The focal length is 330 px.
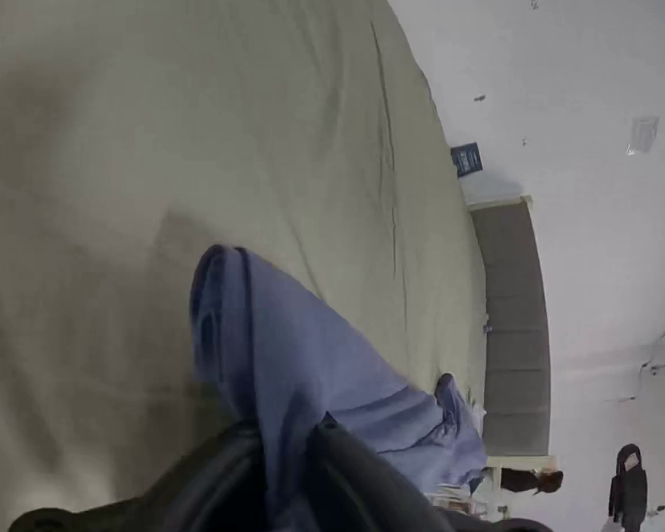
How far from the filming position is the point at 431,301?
47.2cm

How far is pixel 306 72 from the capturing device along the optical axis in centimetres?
21.0

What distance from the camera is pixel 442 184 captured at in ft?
2.380

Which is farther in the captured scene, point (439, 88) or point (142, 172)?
point (439, 88)

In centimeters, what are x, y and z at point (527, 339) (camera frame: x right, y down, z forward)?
(77.2, 27.8, 112.5)

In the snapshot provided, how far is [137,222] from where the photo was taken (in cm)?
9.4

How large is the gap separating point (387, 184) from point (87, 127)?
29.7 centimetres

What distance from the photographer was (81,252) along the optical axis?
2.97 inches

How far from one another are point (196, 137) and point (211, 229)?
0.040 m

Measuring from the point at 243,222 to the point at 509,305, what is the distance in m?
1.338

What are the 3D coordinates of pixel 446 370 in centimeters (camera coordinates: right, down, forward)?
(21.5, 18.9, 56.2)

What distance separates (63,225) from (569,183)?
71.79 inches

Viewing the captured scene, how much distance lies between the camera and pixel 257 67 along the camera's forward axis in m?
0.161

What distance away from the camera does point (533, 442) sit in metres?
0.931

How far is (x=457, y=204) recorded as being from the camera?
972mm

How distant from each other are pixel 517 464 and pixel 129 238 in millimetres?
1342

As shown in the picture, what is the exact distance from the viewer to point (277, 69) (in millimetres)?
178

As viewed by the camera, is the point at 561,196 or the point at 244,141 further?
the point at 561,196

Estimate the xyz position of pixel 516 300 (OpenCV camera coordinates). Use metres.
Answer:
(0.763, 0.137, 1.216)

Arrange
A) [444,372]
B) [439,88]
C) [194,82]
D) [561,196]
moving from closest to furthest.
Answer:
[194,82]
[444,372]
[439,88]
[561,196]

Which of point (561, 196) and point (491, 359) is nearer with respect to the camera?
point (491, 359)

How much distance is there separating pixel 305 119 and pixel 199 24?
9.3cm

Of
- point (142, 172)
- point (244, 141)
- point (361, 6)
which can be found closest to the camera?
point (142, 172)
